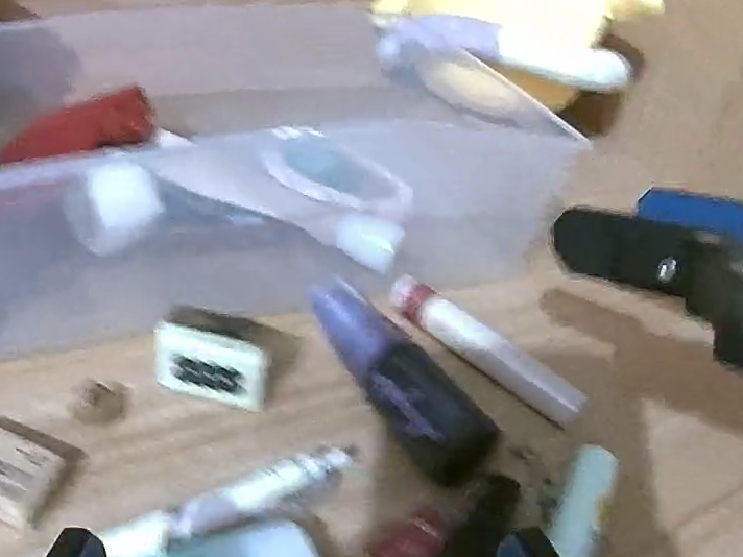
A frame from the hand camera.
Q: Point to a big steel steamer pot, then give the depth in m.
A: I can't spot any big steel steamer pot.
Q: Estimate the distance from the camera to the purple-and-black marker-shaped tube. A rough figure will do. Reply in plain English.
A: Looking through the camera, the purple-and-black marker-shaped tube is about 0.19 metres away.
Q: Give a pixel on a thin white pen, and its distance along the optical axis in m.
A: (x=137, y=543), 0.16 metres
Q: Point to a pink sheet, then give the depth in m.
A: I'd need a view that shows the pink sheet, and this one doesn't.
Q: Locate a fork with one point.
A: I'd need a view that shows the fork, and this one doesn't.
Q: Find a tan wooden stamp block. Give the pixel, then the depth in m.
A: (x=1, y=464), 0.17 metres
